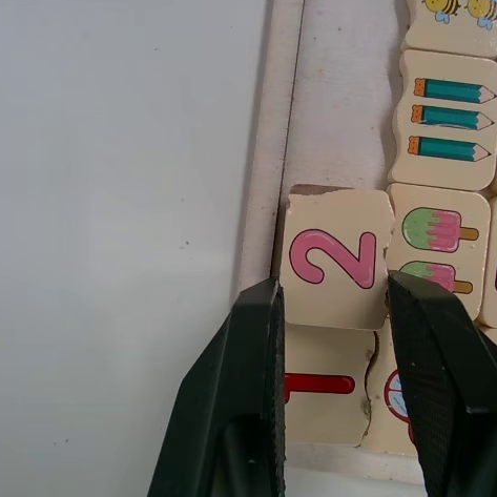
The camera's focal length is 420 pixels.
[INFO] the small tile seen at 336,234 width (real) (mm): 24
